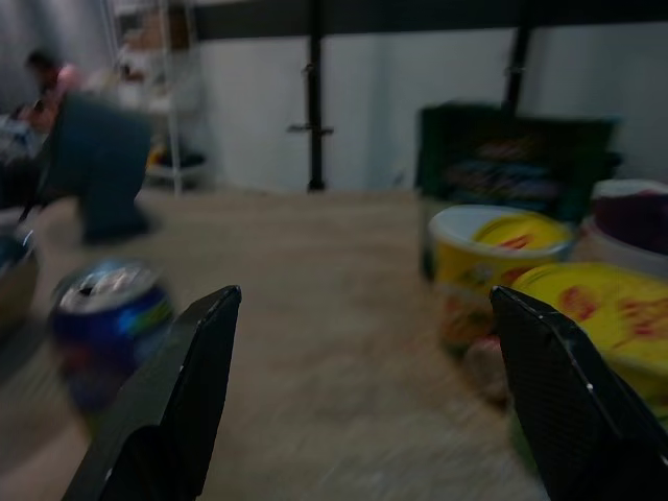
- nearer the camera, pixel (582, 294) or pixel (635, 195): pixel (582, 294)
- pixel (408, 347) observed depth: 31.5 centimeters
- depth of pixel (331, 257): 45.7 centimeters
- pixel (470, 305) z distance from camera: 31.4 centimeters
- greater camera distance (pixel (421, 341), pixel (339, 394)): pixel (421, 341)
- distance from pixel (470, 305) to pixel (331, 257): 18.2 centimeters
